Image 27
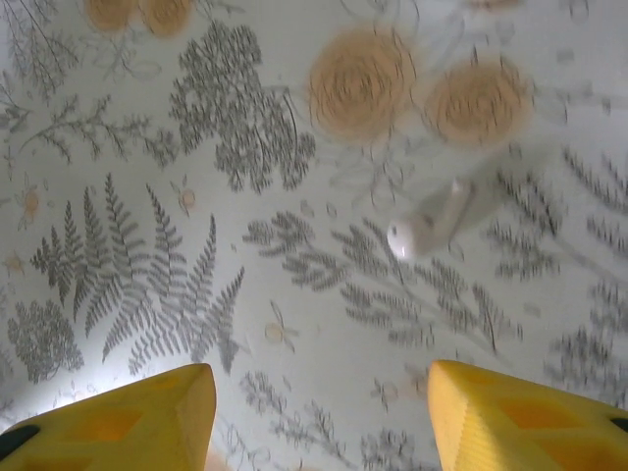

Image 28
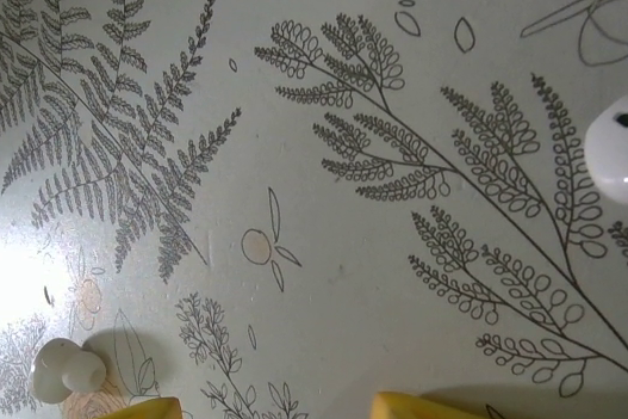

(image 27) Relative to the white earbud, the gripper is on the left.
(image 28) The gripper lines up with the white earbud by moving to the right.
